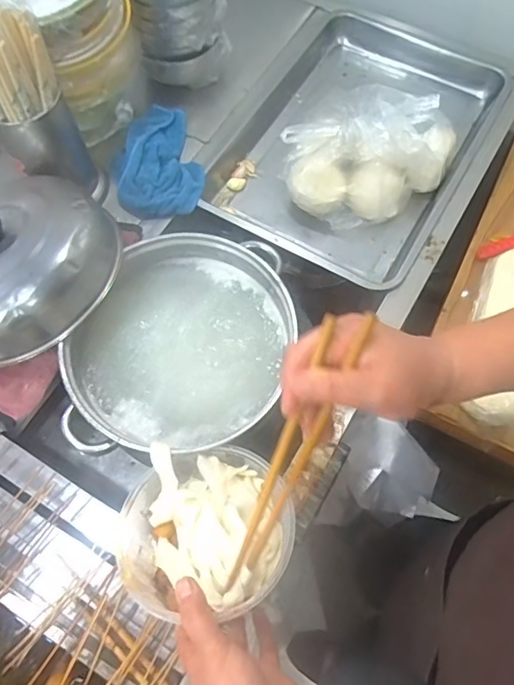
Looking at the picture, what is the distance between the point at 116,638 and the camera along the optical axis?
1.733 ft

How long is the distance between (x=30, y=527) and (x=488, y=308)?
0.655 metres

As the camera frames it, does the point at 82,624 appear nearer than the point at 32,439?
Yes

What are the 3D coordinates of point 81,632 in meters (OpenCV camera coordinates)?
(-0.189, 0.313, 0.542)

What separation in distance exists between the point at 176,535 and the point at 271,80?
760 millimetres

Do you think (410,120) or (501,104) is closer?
(410,120)

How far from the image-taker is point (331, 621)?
1.277 meters

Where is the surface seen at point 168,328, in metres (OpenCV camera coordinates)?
(-0.113, -0.017, 0.642)

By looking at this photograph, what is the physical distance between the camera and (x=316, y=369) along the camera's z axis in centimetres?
34.8

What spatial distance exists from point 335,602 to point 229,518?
95.9cm

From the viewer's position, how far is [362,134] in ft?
2.249

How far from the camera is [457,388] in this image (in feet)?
1.197

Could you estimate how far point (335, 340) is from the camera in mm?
352

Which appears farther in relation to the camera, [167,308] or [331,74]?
[331,74]

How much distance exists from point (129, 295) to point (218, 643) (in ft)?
1.405

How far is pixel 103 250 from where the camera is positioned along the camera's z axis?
0.624m

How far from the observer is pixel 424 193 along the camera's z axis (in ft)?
2.636

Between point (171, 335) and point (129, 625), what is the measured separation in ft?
1.071

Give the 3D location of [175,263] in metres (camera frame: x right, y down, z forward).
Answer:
(-0.109, -0.105, 0.675)

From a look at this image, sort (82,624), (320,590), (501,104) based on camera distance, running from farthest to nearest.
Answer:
(320,590) → (501,104) → (82,624)

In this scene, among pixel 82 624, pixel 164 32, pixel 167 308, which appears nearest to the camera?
pixel 82 624

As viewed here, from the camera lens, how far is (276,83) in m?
0.886

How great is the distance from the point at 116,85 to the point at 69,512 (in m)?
0.574
